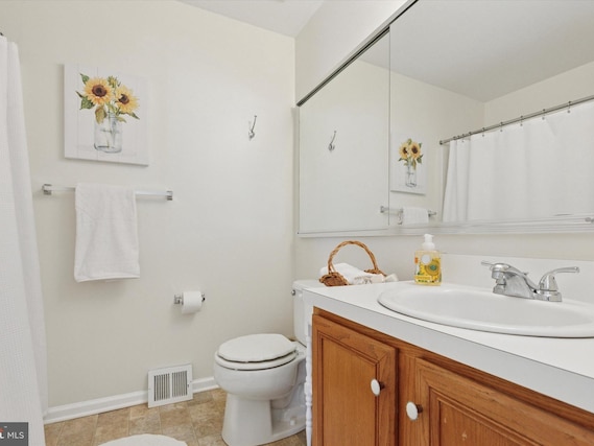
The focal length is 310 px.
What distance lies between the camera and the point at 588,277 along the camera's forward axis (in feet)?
2.59

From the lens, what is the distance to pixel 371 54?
159 centimetres

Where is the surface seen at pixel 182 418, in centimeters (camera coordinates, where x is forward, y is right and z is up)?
(164, -61, -103)

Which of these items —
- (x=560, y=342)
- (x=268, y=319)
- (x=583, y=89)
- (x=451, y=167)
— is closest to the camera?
(x=560, y=342)

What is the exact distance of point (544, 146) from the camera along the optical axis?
904 mm

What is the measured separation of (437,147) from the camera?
1217mm

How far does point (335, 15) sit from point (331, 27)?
7cm

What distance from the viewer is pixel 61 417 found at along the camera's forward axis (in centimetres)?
161

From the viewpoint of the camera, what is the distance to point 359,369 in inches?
31.1

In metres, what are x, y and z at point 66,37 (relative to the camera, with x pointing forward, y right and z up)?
(1.67, -1.25, 1.01)

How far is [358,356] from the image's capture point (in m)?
0.80

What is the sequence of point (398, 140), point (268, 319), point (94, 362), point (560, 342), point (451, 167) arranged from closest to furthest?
point (560, 342) → point (451, 167) → point (398, 140) → point (94, 362) → point (268, 319)

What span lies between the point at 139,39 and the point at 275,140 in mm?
1001

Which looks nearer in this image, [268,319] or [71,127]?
[71,127]

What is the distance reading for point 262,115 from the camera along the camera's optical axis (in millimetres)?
2173

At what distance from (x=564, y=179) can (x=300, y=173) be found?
1.53 m

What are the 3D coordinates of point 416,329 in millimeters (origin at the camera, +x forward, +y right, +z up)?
(638, 240, -215)

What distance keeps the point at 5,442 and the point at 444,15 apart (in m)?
2.23

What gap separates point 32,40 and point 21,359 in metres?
1.58

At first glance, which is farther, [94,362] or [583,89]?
[94,362]

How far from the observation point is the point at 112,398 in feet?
5.65

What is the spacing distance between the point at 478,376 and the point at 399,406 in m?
0.21
